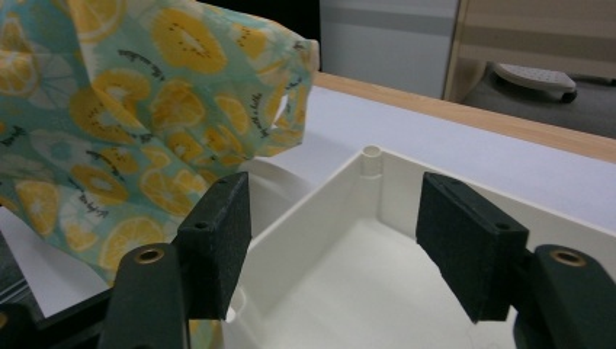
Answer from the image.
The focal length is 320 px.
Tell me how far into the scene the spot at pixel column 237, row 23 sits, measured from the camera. It's about 18.9 centimetres away.
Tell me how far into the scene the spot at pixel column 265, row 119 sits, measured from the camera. It's about 23.4 centimetres away.
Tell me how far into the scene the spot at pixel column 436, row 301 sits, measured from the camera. It's about 25.5 centimetres away.
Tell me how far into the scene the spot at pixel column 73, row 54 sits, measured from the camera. It's about 18.6 centimetres away.
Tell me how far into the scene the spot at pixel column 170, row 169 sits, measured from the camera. It's about 24.1 centimetres away.
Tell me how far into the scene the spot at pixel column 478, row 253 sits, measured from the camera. It's about 7.4 centimetres away.
